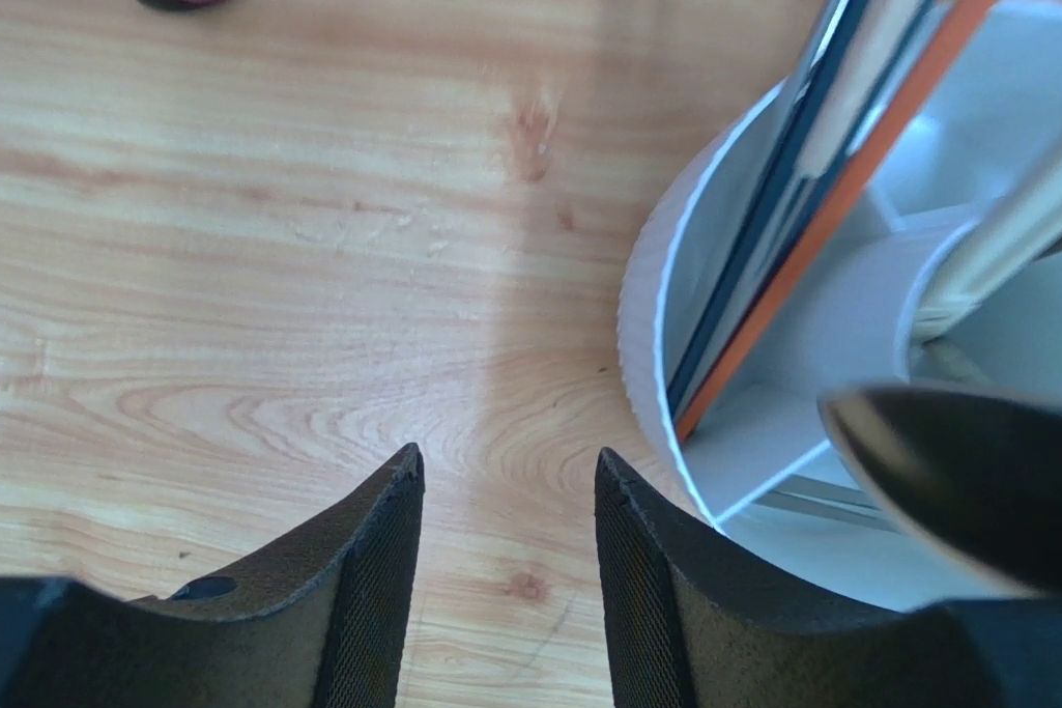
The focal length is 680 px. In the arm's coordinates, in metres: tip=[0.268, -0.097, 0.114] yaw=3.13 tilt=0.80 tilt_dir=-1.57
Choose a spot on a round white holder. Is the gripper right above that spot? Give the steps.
Round white holder: pixel (1056, 53)
Going straight down, the gripper lands at: (512, 409)
Offset right in the image ≈ 0.126 m
Offset up in the image ≈ 0.095 m
Image right, in the arm's axes = (cos(yaw), sin(yaw)) = (cos(3.13), sin(3.13)) = (-1.000, 0.012)
Image up, in the arm's axes = (-sin(yaw), cos(yaw)) = (-0.012, -1.000)
Move = offset right × image right + offset up × image up = 0.126 × (-1.000, 0.012) + 0.095 × (-0.012, -1.000) = (-0.127, -0.093) m
Goal = tip + move = (0.268, -0.097) + (-0.127, -0.093) = (0.141, -0.190) m
Distance to move = √((-0.127)² + (-0.093)²) = 0.157 m
Lined up (within 0.02 m)? 0.157 ≥ 0.02, so no
